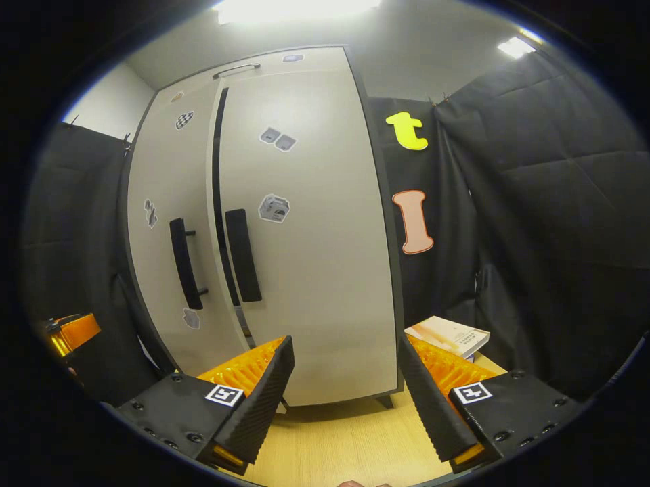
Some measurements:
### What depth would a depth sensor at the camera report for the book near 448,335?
56.9 cm

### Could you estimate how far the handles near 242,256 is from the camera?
26.0 cm

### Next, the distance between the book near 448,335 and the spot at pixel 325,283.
55.0 cm

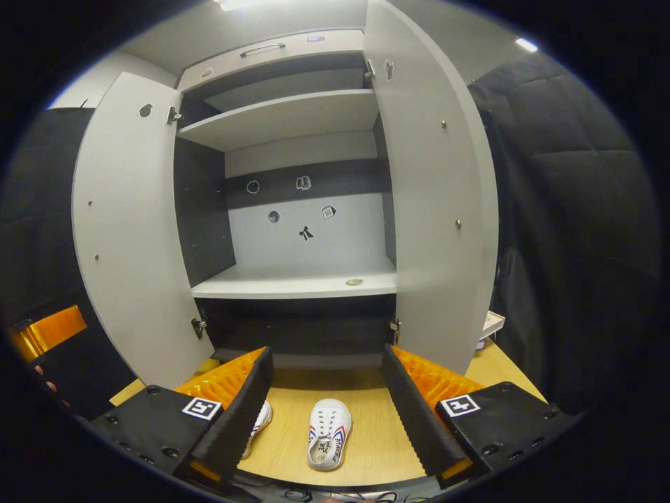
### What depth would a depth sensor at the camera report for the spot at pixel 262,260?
69.8 cm

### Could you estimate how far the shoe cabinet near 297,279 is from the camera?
48.0 cm

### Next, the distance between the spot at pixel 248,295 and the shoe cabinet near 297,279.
11.7 cm

